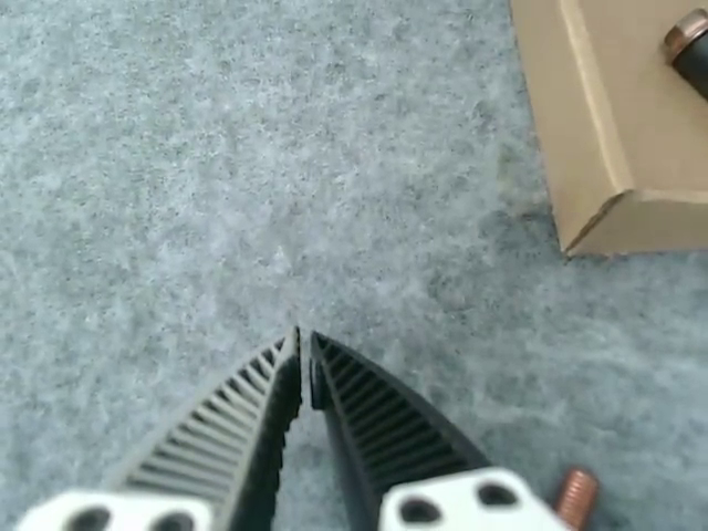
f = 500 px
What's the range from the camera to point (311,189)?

approximately 182 millimeters

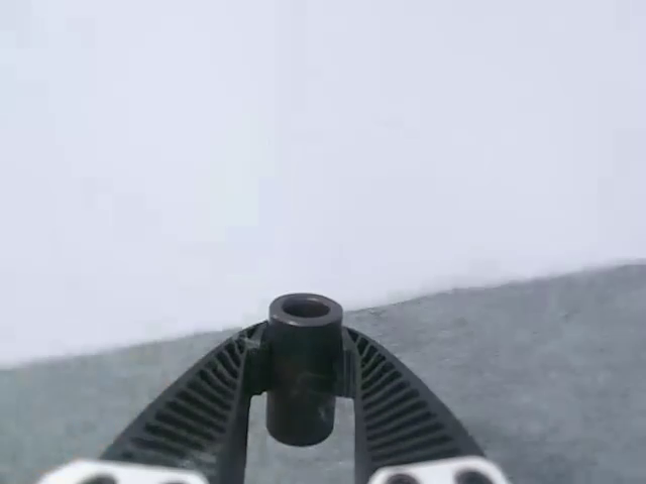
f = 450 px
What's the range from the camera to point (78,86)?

approximately 258 millimeters

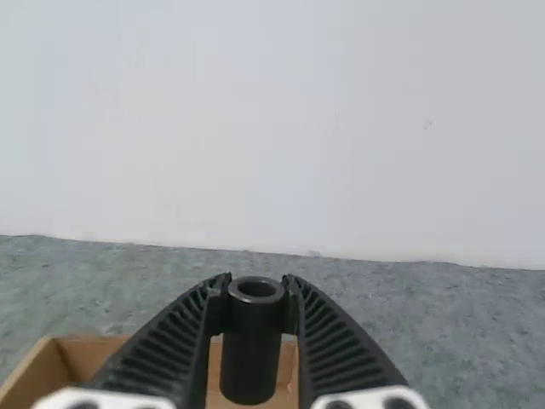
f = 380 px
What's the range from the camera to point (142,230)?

approximately 387 millimeters

